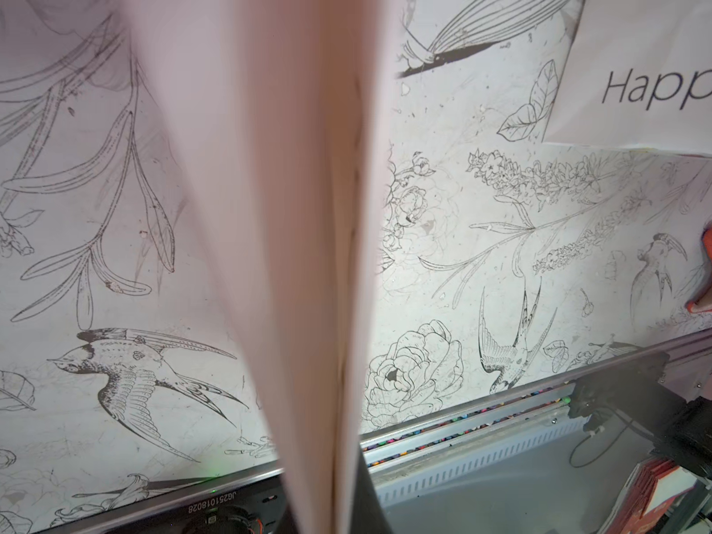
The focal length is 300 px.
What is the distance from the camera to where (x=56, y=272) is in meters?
0.176

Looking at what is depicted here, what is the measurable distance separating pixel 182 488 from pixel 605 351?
0.565m

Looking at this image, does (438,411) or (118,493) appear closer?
(118,493)

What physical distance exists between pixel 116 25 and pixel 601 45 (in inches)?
12.55

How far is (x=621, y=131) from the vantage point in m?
0.225

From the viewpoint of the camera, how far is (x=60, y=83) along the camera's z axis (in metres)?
0.145

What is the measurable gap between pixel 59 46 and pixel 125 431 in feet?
0.834

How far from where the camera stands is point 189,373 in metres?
0.236

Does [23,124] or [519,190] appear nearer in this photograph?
[23,124]

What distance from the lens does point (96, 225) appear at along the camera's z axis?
0.573 ft

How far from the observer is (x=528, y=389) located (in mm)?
428

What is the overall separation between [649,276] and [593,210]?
0.567 ft

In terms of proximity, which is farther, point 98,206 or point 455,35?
point 455,35

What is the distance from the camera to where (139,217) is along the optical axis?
0.182 metres

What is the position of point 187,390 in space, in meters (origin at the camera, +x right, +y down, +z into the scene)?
(-0.141, 0.096, 0.241)

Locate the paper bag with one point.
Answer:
(290, 232)

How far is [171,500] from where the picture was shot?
0.899 feet

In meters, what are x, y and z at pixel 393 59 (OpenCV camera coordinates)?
(0.025, -0.133, 0.205)
